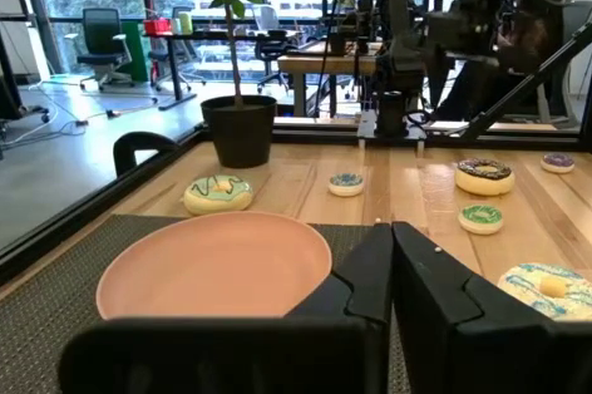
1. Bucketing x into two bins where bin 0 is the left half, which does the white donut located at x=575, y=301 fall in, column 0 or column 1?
column 1
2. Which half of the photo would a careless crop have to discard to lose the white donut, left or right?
right
